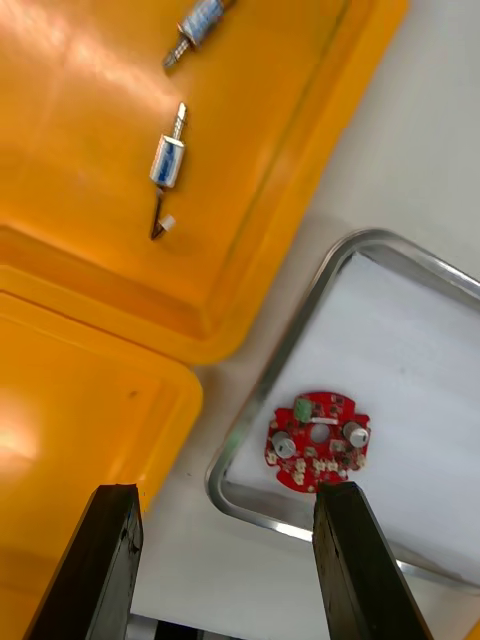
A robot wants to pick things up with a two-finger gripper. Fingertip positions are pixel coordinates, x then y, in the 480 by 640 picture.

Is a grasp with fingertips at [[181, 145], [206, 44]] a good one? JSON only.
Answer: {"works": false, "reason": "finger_hits_object"}

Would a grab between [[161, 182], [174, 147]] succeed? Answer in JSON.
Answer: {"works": false, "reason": "too_narrow"}

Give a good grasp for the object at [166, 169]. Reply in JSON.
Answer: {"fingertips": [[140, 157], [193, 175]]}

